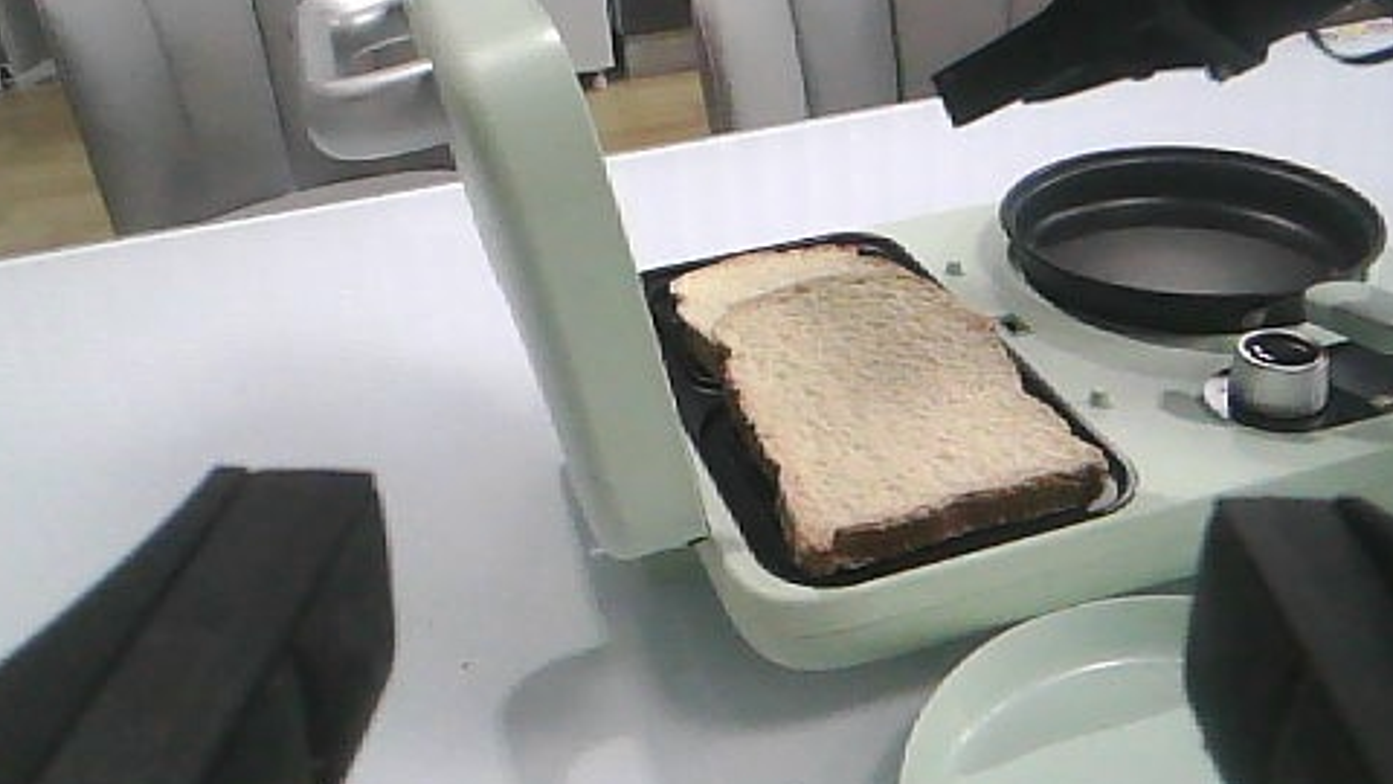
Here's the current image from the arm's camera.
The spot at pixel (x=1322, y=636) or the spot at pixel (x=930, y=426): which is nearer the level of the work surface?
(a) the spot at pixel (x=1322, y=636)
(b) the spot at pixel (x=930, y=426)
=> (b)
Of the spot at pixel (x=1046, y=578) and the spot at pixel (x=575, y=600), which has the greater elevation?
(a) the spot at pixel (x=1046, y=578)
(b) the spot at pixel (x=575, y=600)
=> (a)
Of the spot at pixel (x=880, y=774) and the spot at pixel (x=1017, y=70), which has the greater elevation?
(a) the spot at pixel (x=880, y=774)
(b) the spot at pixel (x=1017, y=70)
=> (b)
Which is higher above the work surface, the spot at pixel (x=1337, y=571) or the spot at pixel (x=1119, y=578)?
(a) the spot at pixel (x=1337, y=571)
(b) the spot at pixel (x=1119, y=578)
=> (a)
